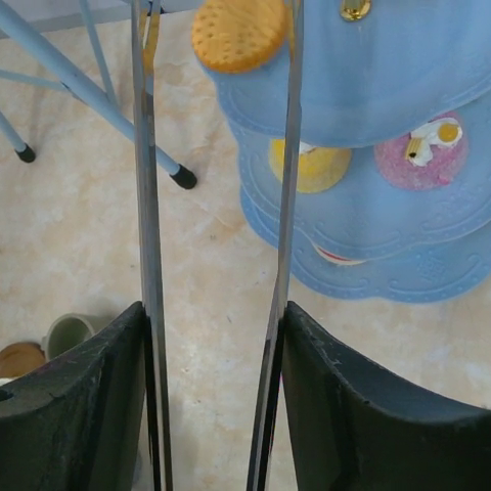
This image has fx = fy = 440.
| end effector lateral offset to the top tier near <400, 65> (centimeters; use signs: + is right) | 7.8 |
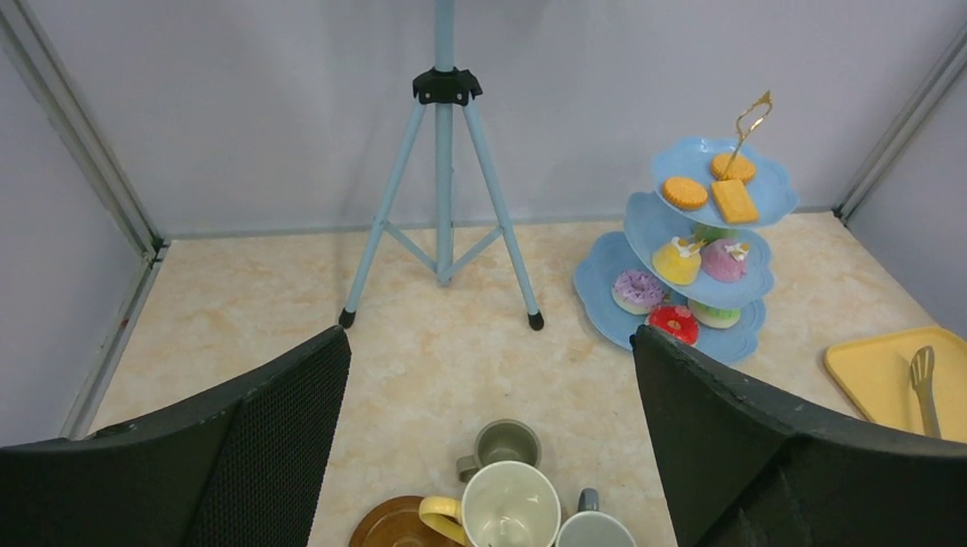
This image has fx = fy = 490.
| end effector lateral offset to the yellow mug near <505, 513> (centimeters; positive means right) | 1.4 |
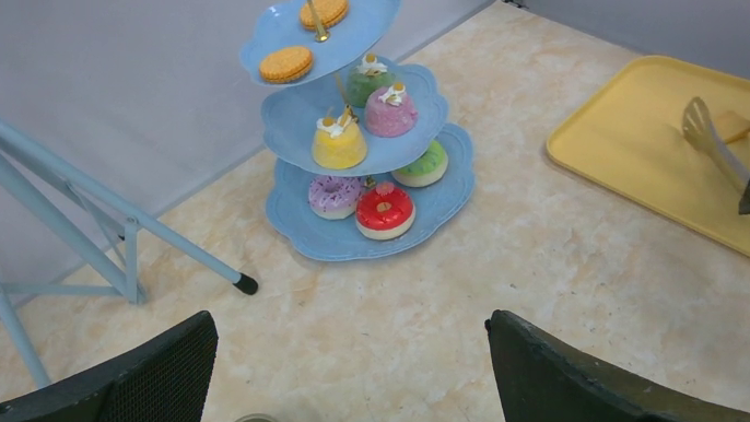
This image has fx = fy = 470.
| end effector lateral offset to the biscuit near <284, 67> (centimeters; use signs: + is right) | -5.8 |
